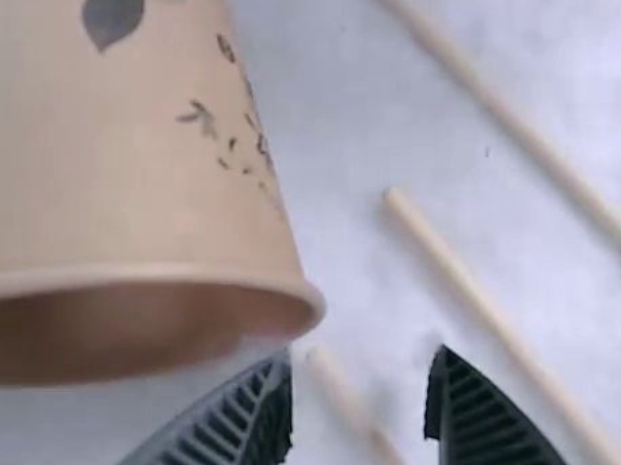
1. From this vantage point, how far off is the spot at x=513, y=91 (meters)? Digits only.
0.151
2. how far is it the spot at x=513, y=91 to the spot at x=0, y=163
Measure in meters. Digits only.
0.118
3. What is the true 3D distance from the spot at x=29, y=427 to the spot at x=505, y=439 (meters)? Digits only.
0.111
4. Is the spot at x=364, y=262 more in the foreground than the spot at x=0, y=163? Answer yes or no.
no
